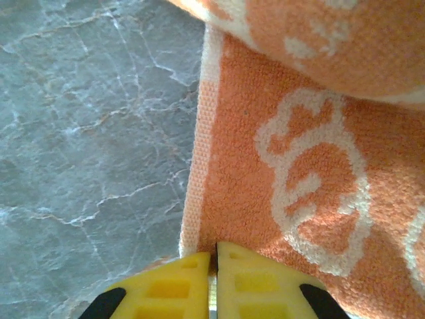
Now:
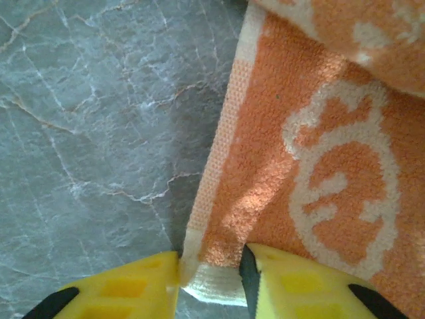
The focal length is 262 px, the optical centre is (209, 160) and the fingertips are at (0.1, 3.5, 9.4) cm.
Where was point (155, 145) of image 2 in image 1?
[83, 169]
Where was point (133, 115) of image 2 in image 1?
[59, 141]
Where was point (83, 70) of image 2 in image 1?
[4, 95]
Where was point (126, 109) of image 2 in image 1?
[51, 135]
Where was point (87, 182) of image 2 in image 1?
[14, 207]
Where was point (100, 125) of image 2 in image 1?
[25, 150]
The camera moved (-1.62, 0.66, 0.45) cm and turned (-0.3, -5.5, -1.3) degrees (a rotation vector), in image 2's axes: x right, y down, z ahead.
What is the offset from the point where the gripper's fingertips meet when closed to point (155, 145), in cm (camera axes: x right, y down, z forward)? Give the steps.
Match in image 1: (83, 169)
Lens distortion: small
Corrected for the turn = (83, 169) rotated by (0.3, 5.5, 1.3) degrees = (113, 165)
Disparity in x = 113 - 155 = -42 px
Pixels from centre = 113 - 209 = -96 px
Depth = (focal length * move right - pixels from centre * move ahead) / disparity = (262 * (-1.62) - (-96) * 0.45) / (-42) = (-424.44 - (-43.2)) / (-42) = -381.24 / (-42) = 9.1 cm
Right of the camera = (x - centre x) * depth / focal length = (155 - 209) * 9.1 / 262 = -1.9 cm
Down from the camera = (y - centre y) * depth / focal length = (145 - 160) * 9.1 / 262 = -0.5 cm
From the fingertips = (right, down, depth) - fingertips = (-1.9, -0.5, 9.1) - (0.1, 3.5, 9.4) = (-2.0, -4.0, -0.3) cm
If I closed now, would that point be between the fingertips? no
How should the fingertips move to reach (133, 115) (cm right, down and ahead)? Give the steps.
Match in image 1: (59, 141)
Lens distortion: small
Corrected for the turn = (59, 141) rotated by (0.3, 5.5, 1.3) degrees = (91, 138)
Disparity in x = 91 - 133 = -42 px
Pixels from centre = 91 - 209 = -118 px
Depth = (focal length * move right - pixels from centre * move ahead) / disparity = (262 * (-1.62) - (-118) * 0.45) / (-42) = (-424.44 - (-53.1)) / (-42) = -371.34 / (-42) = 8.8 cm
Right of the camera = (x - centre x) * depth / focal length = (133 - 209) * 8.8 / 262 = -2.6 cm
Down from the camera = (y - centre y) * depth / focal length = (115 - 160) * 8.8 / 262 = -1.5 cm
From the fingertips = (right, down, depth) - fingertips = (-2.6, -1.5, 8.8) - (0.1, 3.5, 9.4) = (-2.7, -5.0, -0.6) cm
If I closed now, would that point be between the fingertips? no
